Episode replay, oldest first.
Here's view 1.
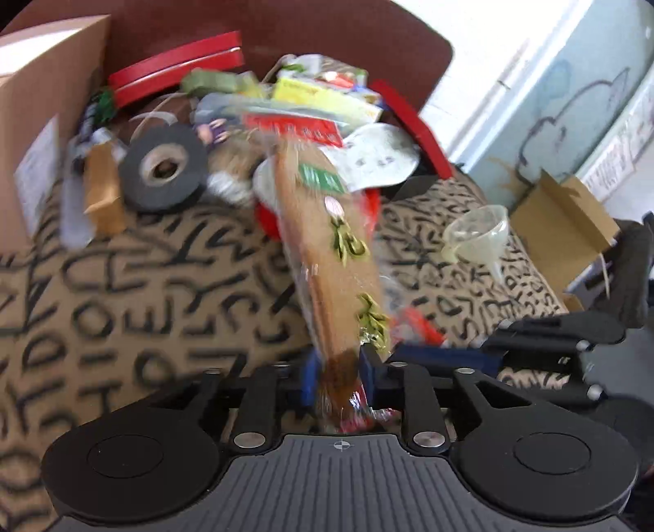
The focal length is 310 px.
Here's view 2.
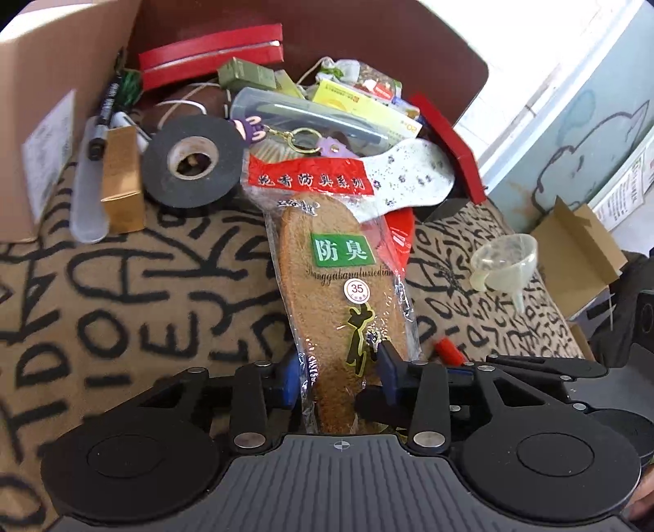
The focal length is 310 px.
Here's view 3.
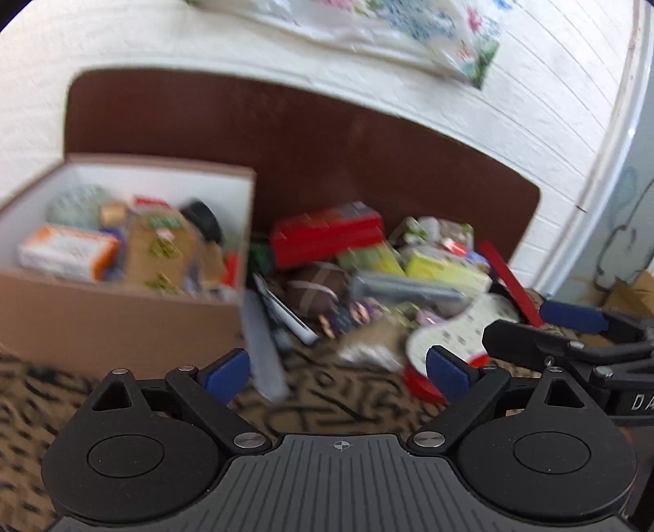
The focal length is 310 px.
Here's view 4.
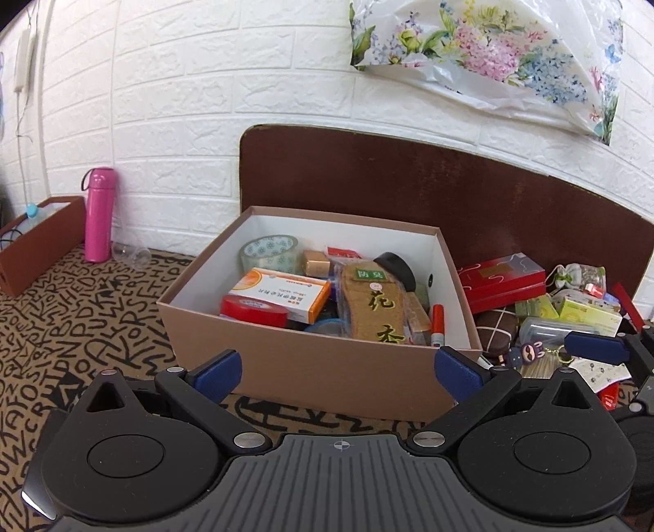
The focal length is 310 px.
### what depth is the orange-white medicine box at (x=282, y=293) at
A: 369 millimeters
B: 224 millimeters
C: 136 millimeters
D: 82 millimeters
A

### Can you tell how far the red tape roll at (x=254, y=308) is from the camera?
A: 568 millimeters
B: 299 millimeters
B

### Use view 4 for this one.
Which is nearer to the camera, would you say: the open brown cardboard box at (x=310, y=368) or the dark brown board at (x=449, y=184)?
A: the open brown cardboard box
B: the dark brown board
A

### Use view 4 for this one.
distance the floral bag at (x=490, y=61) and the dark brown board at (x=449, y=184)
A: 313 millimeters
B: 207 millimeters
B

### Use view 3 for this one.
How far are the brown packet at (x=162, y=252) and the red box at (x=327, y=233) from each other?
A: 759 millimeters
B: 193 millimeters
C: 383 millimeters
B

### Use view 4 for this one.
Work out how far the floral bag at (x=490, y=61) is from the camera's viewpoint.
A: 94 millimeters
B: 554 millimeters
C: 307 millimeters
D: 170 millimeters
C

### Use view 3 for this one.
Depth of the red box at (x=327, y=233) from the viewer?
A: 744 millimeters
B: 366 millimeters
B

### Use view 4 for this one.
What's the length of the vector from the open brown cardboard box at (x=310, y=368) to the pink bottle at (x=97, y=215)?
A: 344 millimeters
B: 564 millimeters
B

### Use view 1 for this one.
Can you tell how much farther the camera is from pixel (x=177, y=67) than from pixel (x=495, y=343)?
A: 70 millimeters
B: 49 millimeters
A

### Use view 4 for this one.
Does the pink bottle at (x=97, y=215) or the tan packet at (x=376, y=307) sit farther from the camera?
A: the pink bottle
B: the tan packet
A

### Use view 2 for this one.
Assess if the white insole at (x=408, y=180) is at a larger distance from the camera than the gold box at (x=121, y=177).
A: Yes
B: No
A

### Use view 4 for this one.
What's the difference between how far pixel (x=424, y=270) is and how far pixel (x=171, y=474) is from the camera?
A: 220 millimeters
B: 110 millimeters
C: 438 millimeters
C

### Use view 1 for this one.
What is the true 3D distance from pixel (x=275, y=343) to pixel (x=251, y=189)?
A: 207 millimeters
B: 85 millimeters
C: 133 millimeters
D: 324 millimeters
C

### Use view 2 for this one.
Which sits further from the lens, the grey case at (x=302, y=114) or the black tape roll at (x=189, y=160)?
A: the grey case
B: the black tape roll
A

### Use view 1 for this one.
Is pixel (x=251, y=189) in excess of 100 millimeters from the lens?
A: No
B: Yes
B

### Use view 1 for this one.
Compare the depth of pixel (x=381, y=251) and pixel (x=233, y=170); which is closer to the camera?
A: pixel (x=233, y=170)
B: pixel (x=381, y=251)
A

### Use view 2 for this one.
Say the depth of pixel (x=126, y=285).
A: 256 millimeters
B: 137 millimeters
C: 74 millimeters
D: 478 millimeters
B

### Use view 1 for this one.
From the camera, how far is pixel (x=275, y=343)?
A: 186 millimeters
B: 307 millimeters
A

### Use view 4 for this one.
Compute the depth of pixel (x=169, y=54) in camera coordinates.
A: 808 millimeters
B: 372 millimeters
B

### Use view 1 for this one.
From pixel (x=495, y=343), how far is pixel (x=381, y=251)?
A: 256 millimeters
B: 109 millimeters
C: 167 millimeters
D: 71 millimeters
C

